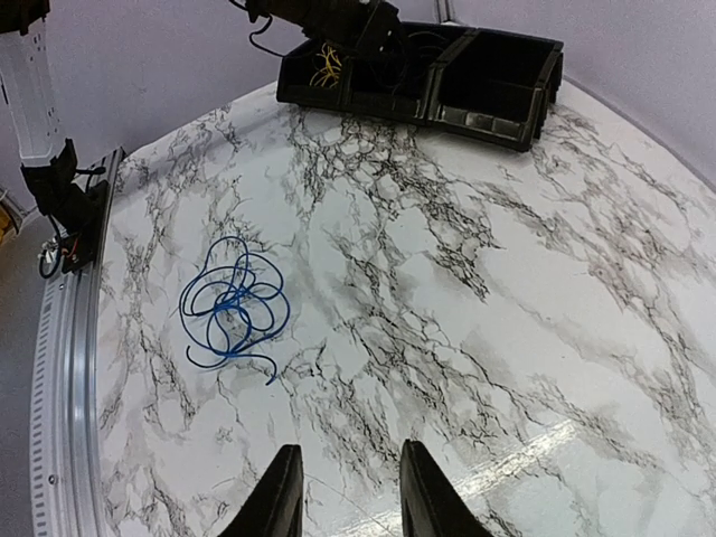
estimated depth of point <443, 266> ... 32.7 cm
point <37, 95> depth from viewpoint ... 33.3 cm
estimated depth of point <487, 357> ... 27.0 cm
point <399, 215> camera distance ... 37.2 cm
point <88, 93> distance from viewpoint ... 56.4 cm
point <384, 446> observed depth ... 25.0 cm
point <105, 297> camera distance ... 41.0 cm
dist point <487, 357> to point <443, 266> ... 9.0 cm
